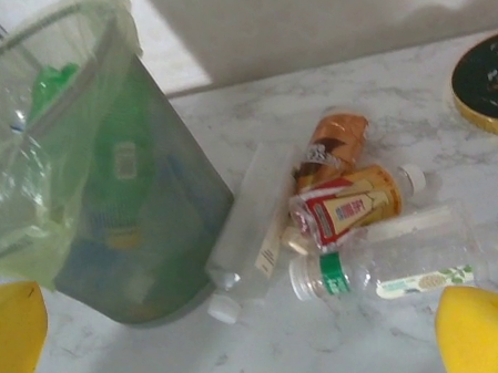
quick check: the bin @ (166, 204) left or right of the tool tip left
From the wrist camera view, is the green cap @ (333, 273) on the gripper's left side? no
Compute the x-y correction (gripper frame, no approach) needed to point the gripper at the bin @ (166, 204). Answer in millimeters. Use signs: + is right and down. (-72, 158)
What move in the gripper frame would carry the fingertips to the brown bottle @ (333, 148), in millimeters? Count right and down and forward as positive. (97, 132, 352)
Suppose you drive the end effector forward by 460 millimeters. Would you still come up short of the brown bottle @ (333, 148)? no
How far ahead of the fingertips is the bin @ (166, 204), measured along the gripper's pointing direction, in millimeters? 283
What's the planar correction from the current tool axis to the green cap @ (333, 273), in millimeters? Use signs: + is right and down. (81, 196)
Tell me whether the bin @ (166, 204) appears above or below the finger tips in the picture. above
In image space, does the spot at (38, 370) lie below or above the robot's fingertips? below
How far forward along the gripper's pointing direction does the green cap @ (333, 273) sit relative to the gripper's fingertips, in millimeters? 230
